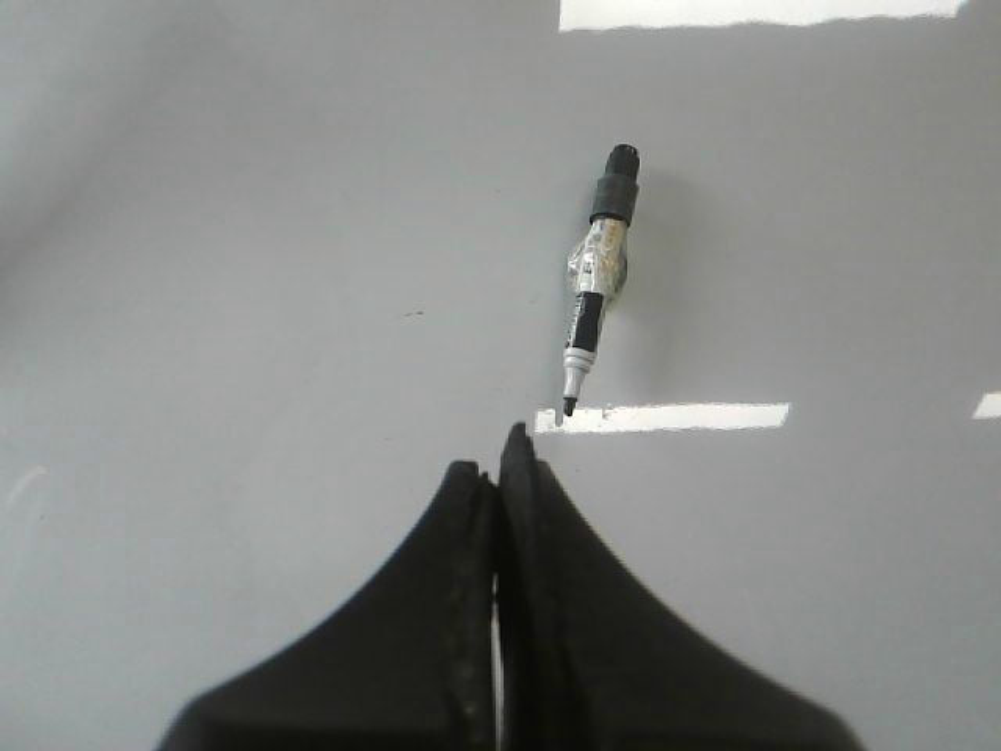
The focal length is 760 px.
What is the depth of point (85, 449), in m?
0.365
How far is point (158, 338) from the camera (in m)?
0.376
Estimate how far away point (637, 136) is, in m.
0.402
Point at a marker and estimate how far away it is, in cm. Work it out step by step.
Pixel: (596, 265)
Edges: (569, 276), (623, 283)
Size in pixels = √((623 − 569)² + (283 − 276)²) = 54 px
Actual size ≈ 2.7 cm
Depth = focal length × actual size / size in pixels = 760 × 2.7 / 54 = 38.0 cm
